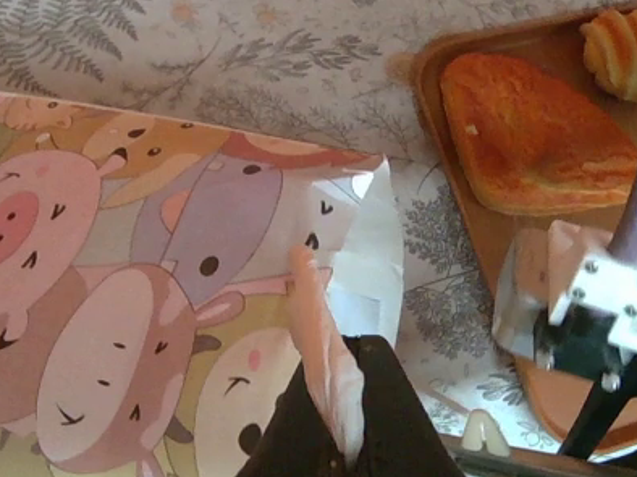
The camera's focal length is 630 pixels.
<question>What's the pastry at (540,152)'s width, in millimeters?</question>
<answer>Just about 106 mm.</answer>
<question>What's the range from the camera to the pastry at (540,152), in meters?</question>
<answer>The pastry at (540,152) sits about 0.378 m away.</answer>
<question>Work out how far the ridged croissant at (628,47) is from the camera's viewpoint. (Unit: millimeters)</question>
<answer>That's 414 mm.</answer>
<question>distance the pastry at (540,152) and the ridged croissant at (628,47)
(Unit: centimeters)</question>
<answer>About 10.4 cm, straight-line.</answer>
